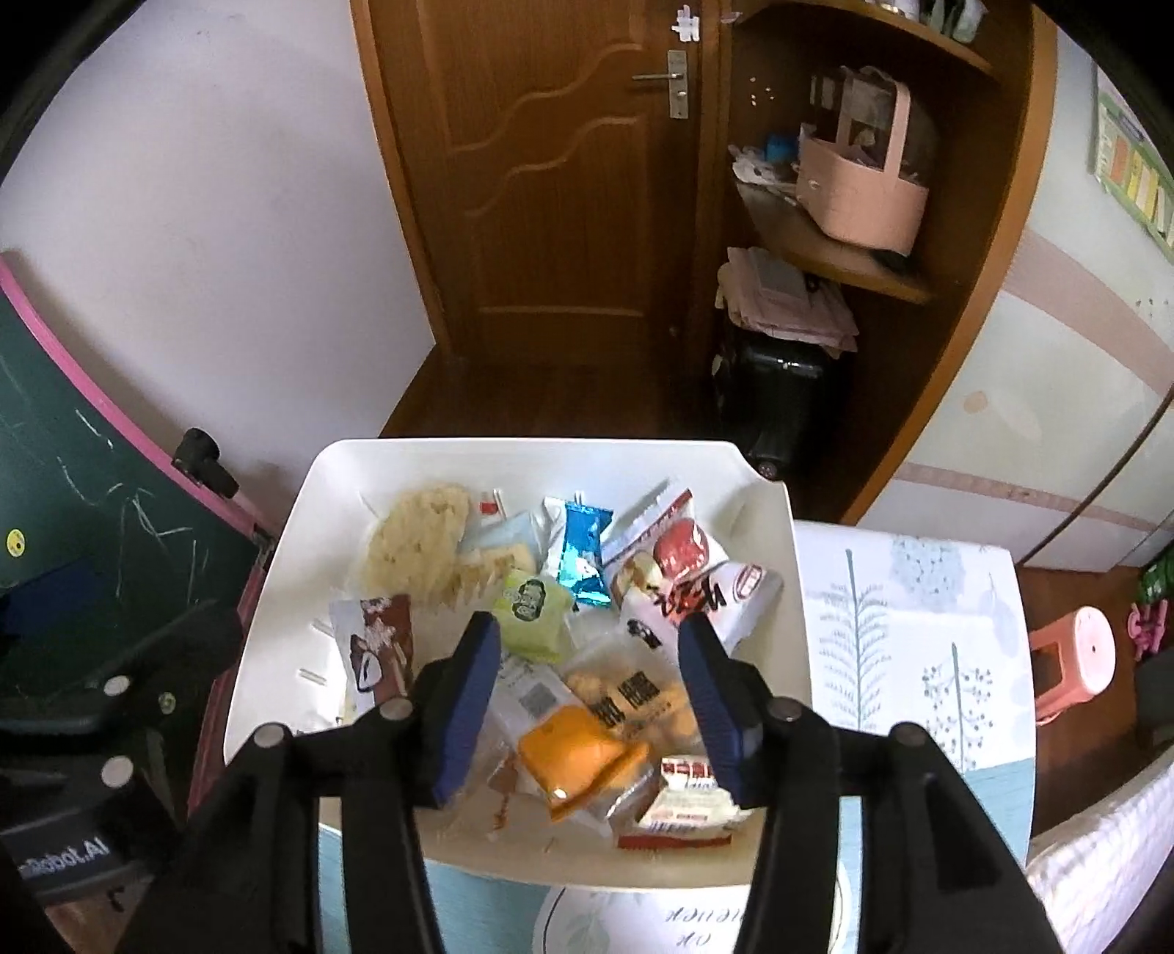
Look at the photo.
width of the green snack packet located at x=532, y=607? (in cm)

4.0

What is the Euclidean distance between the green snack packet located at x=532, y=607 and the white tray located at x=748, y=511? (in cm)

15.2

